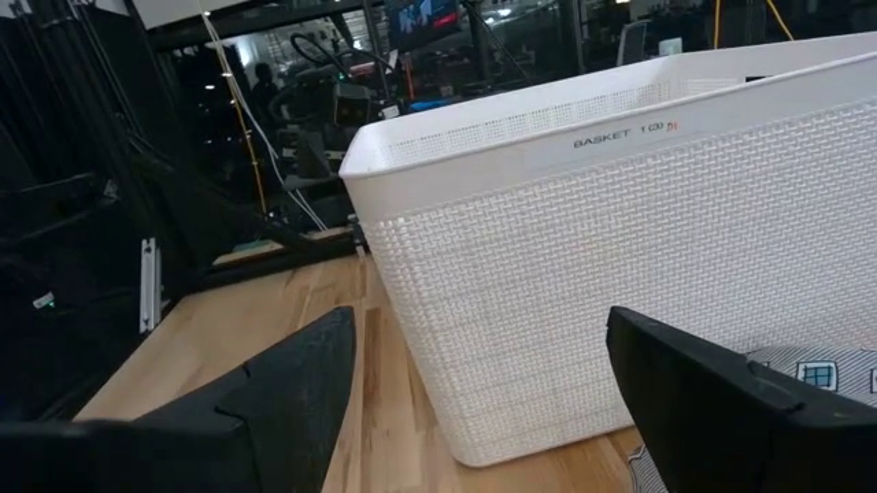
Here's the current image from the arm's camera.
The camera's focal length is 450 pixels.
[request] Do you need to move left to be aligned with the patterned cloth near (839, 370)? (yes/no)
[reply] No
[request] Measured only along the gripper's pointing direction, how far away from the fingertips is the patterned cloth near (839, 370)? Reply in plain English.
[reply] The forward distance from the fingertips along the gripper's axis to the patterned cloth near (839, 370) is 0.104 m.
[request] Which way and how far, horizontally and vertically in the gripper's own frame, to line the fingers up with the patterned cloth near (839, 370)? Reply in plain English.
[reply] The alignment correction needed for the patterned cloth near (839, 370) in the gripper's own frame is 0.202 m right and 0.091 m down.
